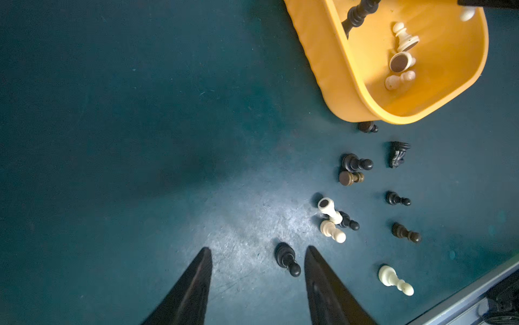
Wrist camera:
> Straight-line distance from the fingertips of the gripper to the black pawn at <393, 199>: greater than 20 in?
No.
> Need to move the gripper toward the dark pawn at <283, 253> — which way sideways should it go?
right
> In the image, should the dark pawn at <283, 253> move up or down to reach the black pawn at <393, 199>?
up
